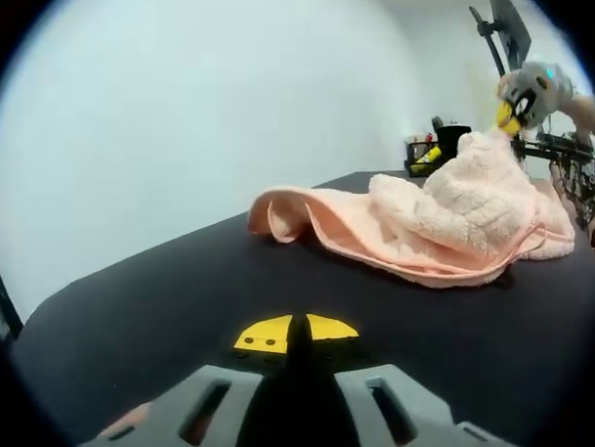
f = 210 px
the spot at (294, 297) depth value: 15 cm.
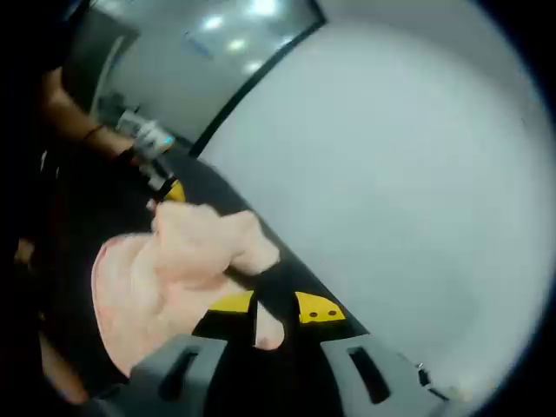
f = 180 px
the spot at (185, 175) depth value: 55 cm.
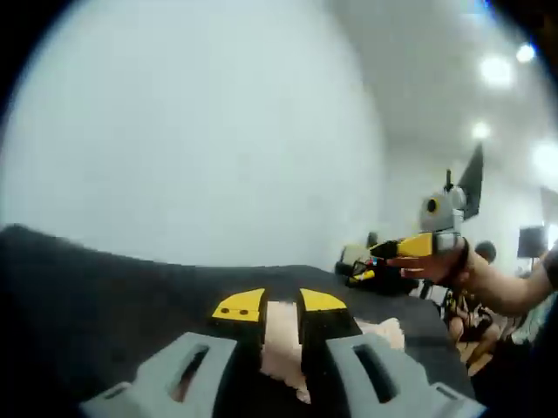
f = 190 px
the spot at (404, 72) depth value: 97 cm.
